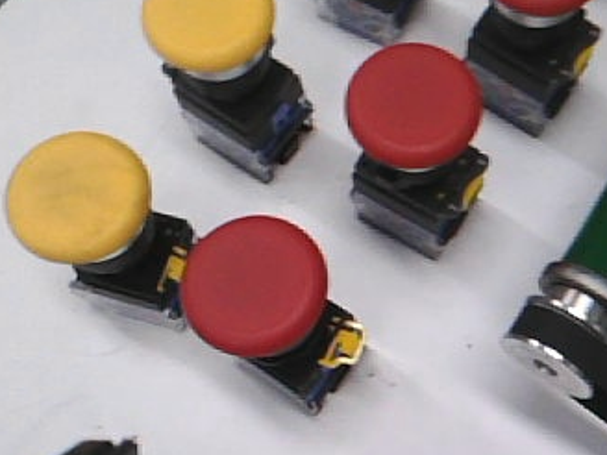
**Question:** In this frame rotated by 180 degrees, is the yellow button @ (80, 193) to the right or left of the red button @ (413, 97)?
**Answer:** right

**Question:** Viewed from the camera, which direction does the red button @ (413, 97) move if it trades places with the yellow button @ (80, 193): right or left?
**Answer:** left

